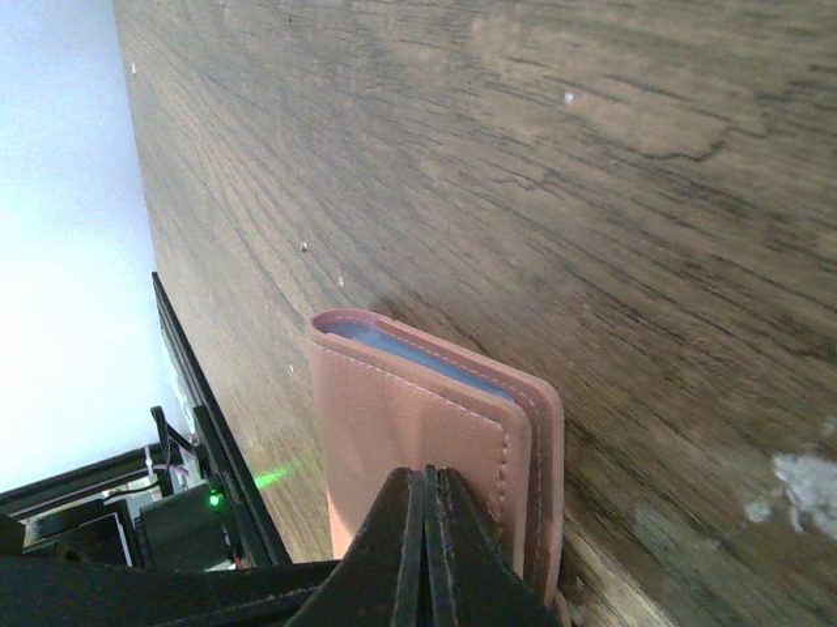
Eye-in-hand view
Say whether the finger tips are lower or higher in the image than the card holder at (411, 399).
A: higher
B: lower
B: lower
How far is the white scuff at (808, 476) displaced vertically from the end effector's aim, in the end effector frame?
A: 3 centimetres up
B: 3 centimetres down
A: 3 centimetres up
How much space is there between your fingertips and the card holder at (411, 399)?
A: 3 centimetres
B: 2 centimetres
B: 2 centimetres
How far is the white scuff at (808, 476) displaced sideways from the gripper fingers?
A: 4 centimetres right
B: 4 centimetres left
A: 4 centimetres right
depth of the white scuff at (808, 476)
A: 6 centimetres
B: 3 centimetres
A: 6 centimetres
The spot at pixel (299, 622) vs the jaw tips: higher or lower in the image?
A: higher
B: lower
B: lower
